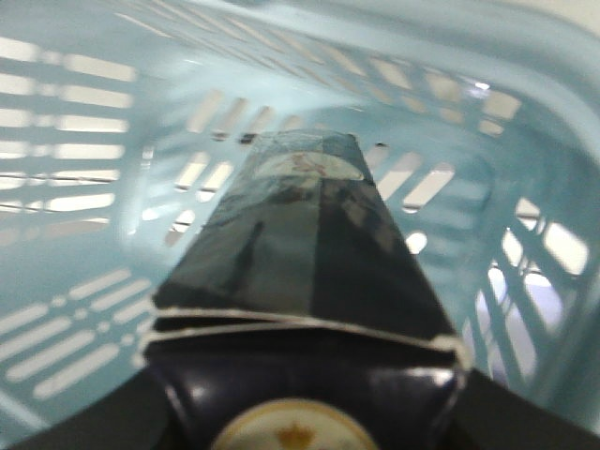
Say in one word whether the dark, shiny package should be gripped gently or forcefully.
Gently
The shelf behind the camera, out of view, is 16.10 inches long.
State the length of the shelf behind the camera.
The shelf behind the camera is 16.10 inches long.
Check: the point at pixel (300, 244) nearer than 14 cm to camera? Yes or no?
yes
Judging from the image, how far is the point at pixel (300, 244) from the basket wall at pixel (85, 141)?
22.8 cm
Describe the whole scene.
A dark, shiny package with a light-coloured emblem near its far end is seen close up, above or inside a light blue plastic basket. The basket has rows of slots and holes through its sides and base. A dark object with a round, gold-rimmed emblem is at the bottom edge, and parts of the image are blurry.
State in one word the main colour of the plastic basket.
Blue
How far away from the viewer does the basket wall at pixel (85, 141) sit?
27.3 cm
